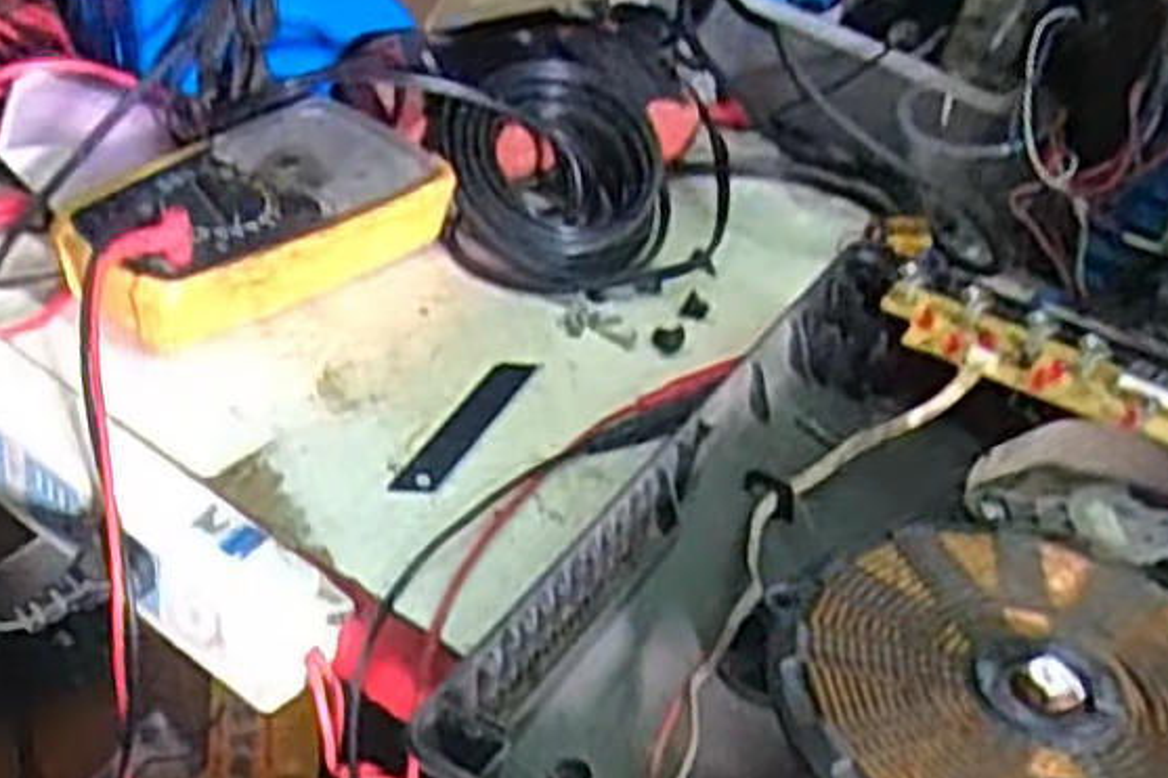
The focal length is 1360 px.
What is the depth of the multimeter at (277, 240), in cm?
57.3
